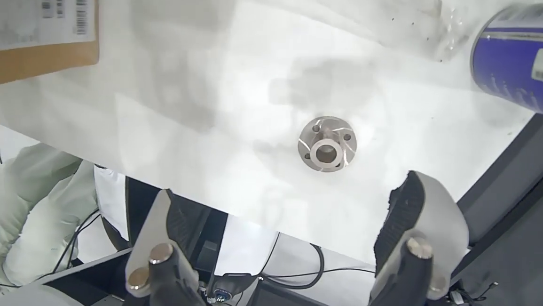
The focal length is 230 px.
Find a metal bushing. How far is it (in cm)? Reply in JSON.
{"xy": [326, 145], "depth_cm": 20.5}
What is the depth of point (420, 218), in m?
0.08
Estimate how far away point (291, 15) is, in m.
0.17
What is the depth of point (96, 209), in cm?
71.8
